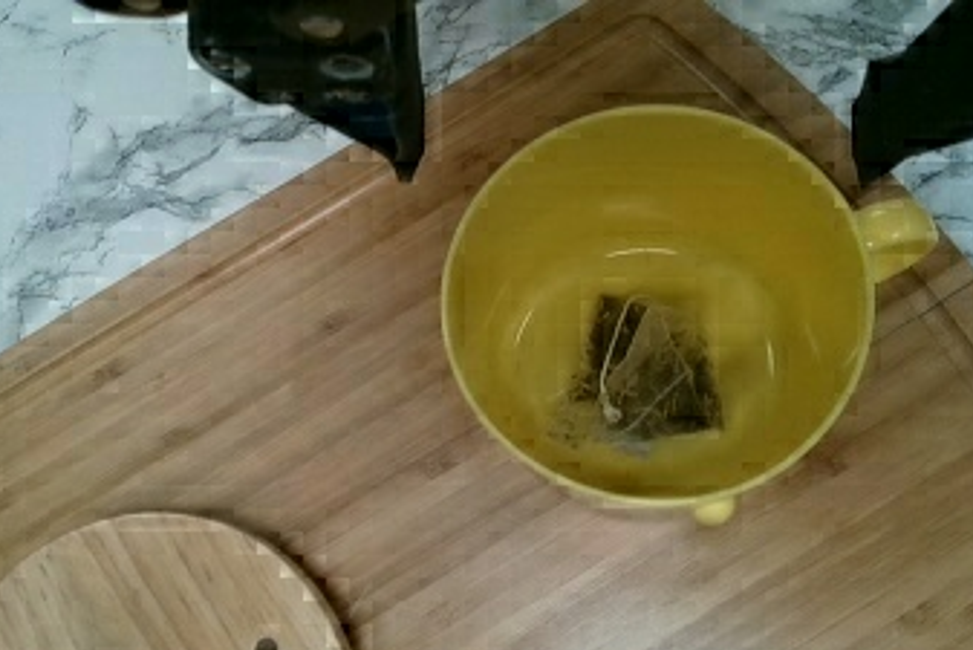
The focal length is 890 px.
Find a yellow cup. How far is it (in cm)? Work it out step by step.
Position in the image: (659, 203)
Edges: (561, 481), (754, 129)
Size in pixels = √((754 − 561)² + (481 − 129)²) = 401 px
True size ≈ 11.9 cm
Distance from the camera = focal length × true size / size in pixels = 890 × 11.9 / 401 = 26.4 cm
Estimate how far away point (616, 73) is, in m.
0.340
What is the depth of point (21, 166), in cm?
39.3
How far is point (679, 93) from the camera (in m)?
0.331
